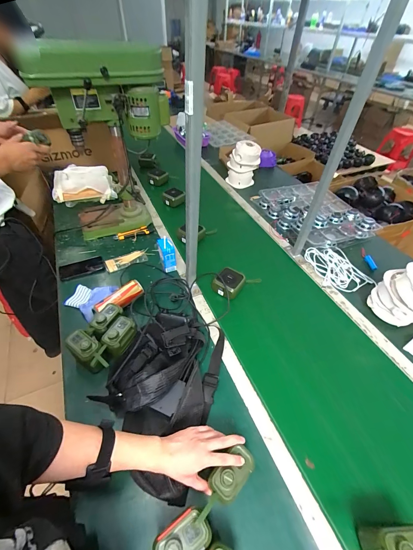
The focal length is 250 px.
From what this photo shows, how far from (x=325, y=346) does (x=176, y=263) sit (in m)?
0.658

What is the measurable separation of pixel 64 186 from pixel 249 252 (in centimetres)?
76.8

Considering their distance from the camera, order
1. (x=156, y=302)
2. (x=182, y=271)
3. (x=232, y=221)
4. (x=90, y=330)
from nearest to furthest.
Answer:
(x=90, y=330), (x=156, y=302), (x=182, y=271), (x=232, y=221)

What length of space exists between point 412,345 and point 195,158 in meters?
0.789

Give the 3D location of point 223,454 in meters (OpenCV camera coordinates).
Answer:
(0.030, 0.322, 0.440)

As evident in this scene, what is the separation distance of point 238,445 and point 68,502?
33.7 centimetres

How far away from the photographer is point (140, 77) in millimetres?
728

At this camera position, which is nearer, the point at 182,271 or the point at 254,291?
the point at 182,271

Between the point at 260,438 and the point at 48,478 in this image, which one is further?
the point at 260,438

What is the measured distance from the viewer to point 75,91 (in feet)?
2.386

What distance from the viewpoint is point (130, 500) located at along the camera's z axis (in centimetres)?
48.1

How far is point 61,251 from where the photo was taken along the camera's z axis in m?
0.968

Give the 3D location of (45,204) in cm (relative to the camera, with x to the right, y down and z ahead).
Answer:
(-75.8, -33.3, 115.3)

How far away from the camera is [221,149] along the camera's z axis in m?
1.523

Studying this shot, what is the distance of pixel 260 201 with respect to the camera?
3.892 ft

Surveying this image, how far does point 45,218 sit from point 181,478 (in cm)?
123.6

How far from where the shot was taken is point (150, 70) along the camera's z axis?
700 millimetres

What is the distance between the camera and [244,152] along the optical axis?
1.197m

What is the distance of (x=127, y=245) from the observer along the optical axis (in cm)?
100.3

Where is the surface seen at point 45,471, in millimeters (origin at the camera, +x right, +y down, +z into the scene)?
(-227, 278, 346)

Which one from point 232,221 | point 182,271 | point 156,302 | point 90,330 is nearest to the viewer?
point 90,330

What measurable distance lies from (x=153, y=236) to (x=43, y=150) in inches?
18.04

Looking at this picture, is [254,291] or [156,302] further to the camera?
[254,291]
